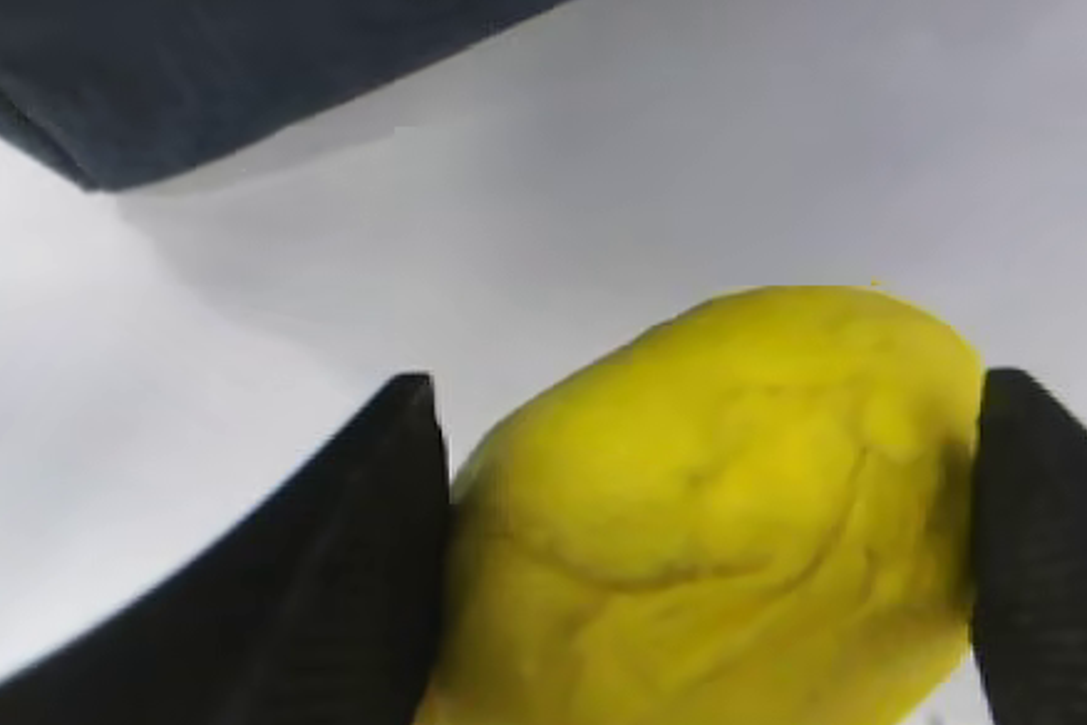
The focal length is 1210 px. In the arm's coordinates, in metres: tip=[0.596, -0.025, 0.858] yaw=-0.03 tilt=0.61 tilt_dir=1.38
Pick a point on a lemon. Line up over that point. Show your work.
Lemon: pixel (713, 572)
Where the gripper would land: (706, 456)
Gap right in the picture ≈ -0.001 m
Gap up in the picture ≈ -0.009 m
Picture right, in the arm's axes = (cos(yaw), sin(yaw)) = (cos(-0.03), sin(-0.03)) = (1.000, -0.030)
Picture up, in the arm's axes = (-sin(yaw), cos(yaw)) = (0.030, 1.000)
Move = gap right × picture right + gap up × picture up = -0.001 × (1.000, -0.030) + (-0.009) × (0.030, 1.000) = (-0.001, -0.009) m
Target = tip + move = (0.596, -0.025) + (-0.001, -0.009) = (0.595, -0.034) m
Length of the move = √((-0.001)² + (-0.009)²) = 0.009 m
Lined up before the move (within 0.02 m)? 0.009 < 0.02, so yes
